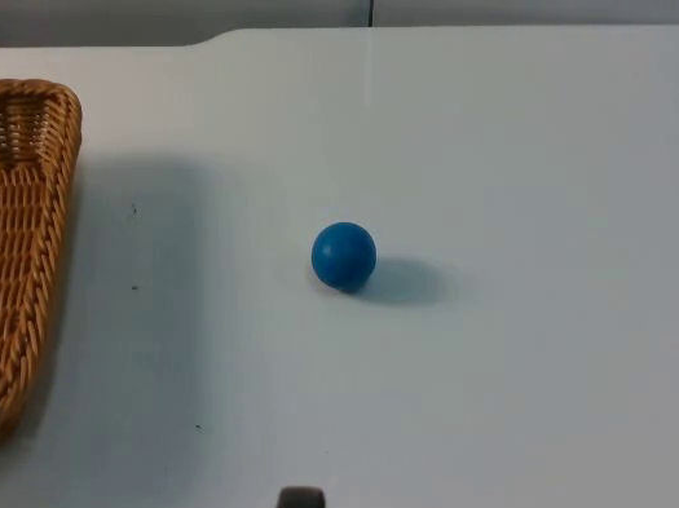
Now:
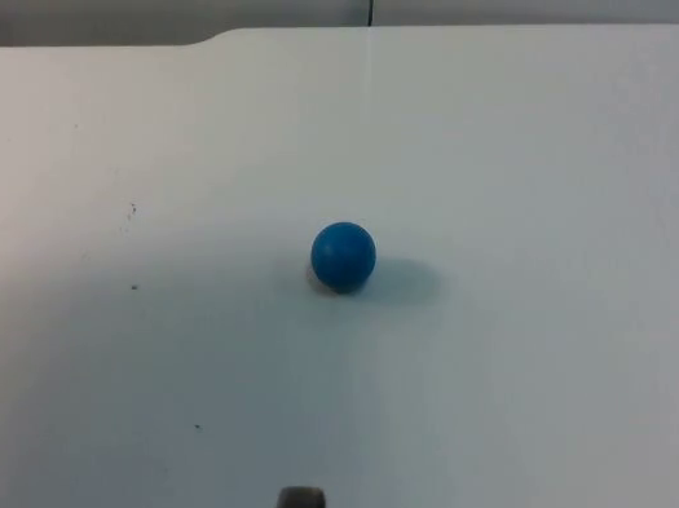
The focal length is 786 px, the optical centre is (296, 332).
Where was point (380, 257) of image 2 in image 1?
[383, 258]
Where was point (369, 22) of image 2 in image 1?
[369, 22]
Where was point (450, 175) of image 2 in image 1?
[453, 174]
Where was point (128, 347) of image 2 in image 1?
[129, 347]
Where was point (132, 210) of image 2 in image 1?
[133, 210]
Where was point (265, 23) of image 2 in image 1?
[267, 23]
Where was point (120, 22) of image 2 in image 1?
[122, 23]
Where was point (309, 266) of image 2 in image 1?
[310, 267]
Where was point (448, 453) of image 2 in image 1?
[451, 454]
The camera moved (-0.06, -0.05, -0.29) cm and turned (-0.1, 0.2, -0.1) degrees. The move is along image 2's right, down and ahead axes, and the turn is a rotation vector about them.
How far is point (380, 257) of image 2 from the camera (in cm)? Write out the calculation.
In image 1: (383, 258)
Lens distortion: small
Corrected for the turn = (383, 258) rotated by (0.1, -0.2, 0.1) degrees = (380, 257)
Shift in x = 380 - 380 = 0 px, too small to triangulate
Estimated depth: about 52.1 cm
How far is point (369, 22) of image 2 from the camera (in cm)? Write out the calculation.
In image 1: (369, 22)
Lens distortion: small
Corrected for the turn = (369, 22) rotated by (0.1, -0.2, 0.1) degrees = (367, 21)
Shift in x = 367 - 369 = -2 px, too small to triangulate
Estimated depth: about 75.4 cm
